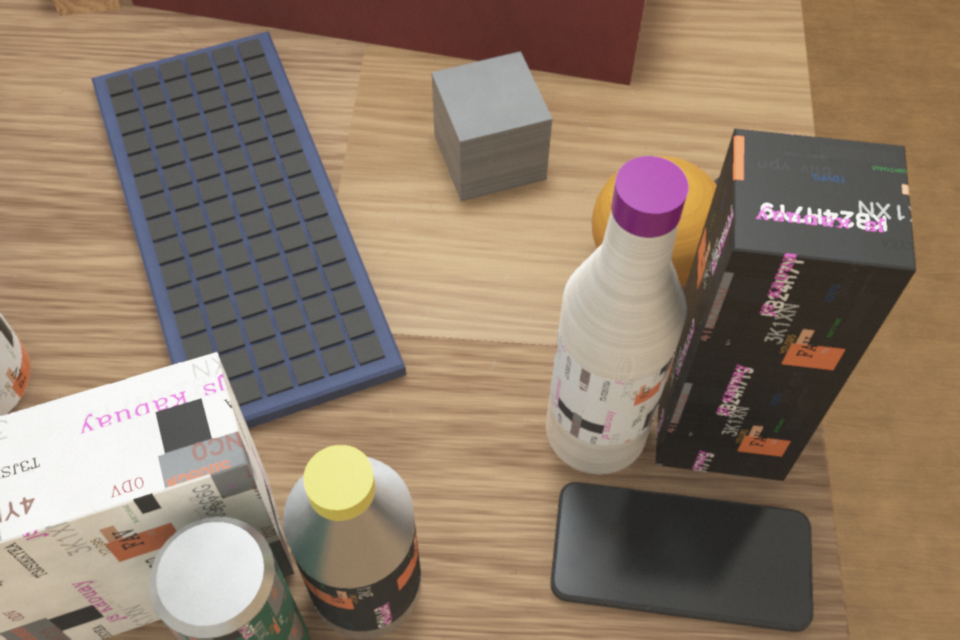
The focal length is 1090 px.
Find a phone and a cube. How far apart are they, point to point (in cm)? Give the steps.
Phone: pixel (683, 556), depth ≈ 59.6 cm
Cube: pixel (491, 125), depth ≈ 68.5 cm
Gap across the image ≈ 27.3 cm
Depth gap = 68.5 − 59.6 = 8.9 cm
Distance = √(gap across the image² + depth gap²) = √(27.3² + 8.9²) = 28.7 cm
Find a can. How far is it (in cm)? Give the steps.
Position in the image: (223, 585)
Edges: (150, 578), (283, 578)
Apparent span = 283 − 150 = 133 px
Real span ≈ 5.5 cm
Distance from the camera = focal length × real span ÷ apparent span = 1090 × 5.5 ÷ 133 = 45.1 cm
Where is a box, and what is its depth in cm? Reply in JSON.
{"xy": [783, 298], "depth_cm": 47.0}
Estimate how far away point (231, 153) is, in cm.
73.0
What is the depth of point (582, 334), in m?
0.514
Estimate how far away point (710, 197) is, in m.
0.646
